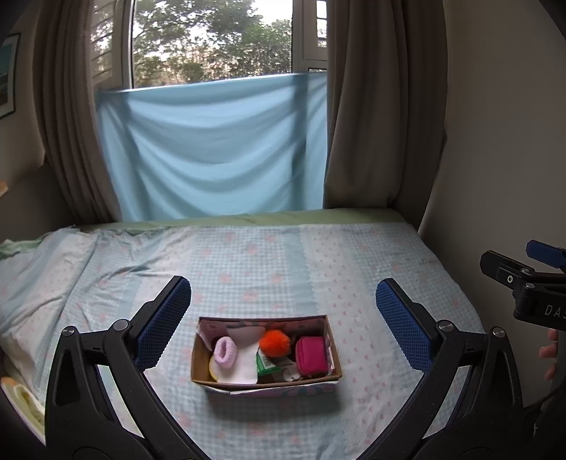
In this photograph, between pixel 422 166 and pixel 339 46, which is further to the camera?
pixel 422 166

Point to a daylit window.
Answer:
(213,39)

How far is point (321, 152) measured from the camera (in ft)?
3.532

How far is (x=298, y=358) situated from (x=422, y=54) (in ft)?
3.965

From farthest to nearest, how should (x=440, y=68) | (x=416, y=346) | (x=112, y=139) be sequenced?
(x=112, y=139) > (x=440, y=68) > (x=416, y=346)

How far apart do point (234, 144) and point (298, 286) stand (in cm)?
74.5

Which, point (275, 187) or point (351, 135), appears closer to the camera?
point (351, 135)

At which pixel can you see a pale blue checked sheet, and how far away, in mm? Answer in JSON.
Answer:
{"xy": [270, 255], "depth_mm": 803}

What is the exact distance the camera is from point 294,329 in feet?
1.715

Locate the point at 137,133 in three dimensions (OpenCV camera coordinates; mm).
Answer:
(-771, -495, 897)

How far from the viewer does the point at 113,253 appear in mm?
768

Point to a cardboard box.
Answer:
(265, 382)

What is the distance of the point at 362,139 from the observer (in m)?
0.842

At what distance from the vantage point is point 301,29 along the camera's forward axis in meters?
0.708

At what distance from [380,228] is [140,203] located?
1.338 metres

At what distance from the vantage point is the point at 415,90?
693 mm

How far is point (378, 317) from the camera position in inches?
22.93

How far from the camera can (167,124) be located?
0.907 meters

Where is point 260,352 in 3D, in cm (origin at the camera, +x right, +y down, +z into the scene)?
(-5.4, 29.4, 46.9)

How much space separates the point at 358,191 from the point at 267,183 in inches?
18.84
